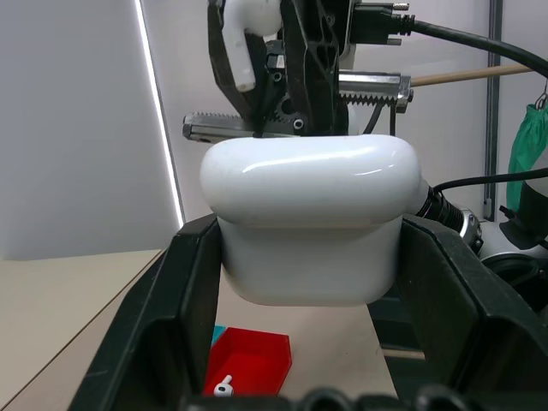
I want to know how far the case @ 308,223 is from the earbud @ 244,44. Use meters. approx. 0.075 m
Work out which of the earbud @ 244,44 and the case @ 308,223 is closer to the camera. the case
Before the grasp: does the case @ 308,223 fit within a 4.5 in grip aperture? yes
